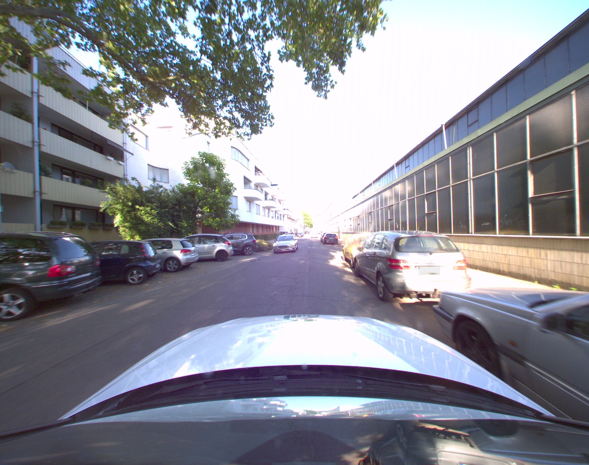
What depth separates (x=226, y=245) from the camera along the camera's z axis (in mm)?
13283

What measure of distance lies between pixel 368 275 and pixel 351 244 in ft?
12.4

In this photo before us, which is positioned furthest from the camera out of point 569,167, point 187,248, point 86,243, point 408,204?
point 408,204

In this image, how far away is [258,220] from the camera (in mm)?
35186

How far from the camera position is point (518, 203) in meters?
5.94

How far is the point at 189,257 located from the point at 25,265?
217 inches

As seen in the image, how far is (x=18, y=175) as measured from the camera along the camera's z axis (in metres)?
11.5

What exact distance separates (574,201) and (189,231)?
809 inches

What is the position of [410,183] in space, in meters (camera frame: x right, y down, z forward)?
(6.21, -2.63, 12.22)

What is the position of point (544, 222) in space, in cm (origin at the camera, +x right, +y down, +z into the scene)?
(590, -20, 530)

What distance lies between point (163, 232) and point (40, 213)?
610cm

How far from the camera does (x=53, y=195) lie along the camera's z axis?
13282 mm

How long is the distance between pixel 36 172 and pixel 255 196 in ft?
63.2

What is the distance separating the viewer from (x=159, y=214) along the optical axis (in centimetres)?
1526

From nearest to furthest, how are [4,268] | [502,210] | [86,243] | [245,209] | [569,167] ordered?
1. [4,268]
2. [569,167]
3. [86,243]
4. [502,210]
5. [245,209]

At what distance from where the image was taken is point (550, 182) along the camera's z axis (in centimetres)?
518

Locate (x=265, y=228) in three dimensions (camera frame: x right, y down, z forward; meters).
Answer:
(-6.87, -0.45, 45.65)

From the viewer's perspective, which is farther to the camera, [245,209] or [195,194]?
[245,209]

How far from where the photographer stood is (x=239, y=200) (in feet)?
89.1

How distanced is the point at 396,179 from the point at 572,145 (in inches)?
374

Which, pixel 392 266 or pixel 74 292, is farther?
pixel 74 292

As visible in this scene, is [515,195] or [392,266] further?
[515,195]

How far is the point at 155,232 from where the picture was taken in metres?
14.9
